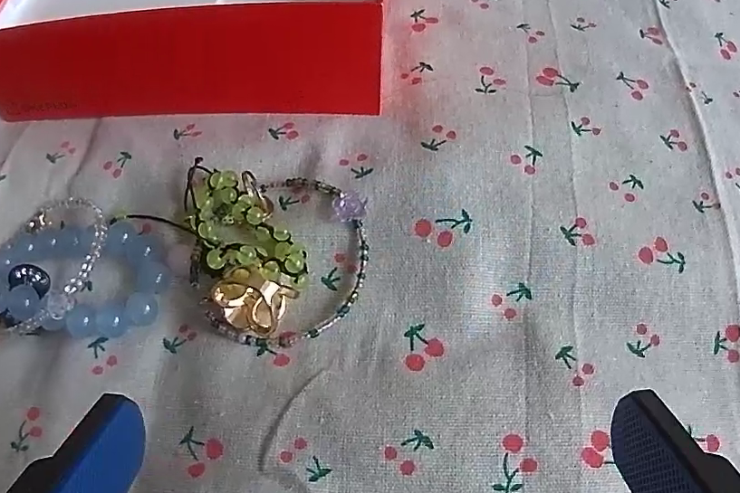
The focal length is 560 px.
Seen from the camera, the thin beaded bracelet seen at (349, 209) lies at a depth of 0.190 m.
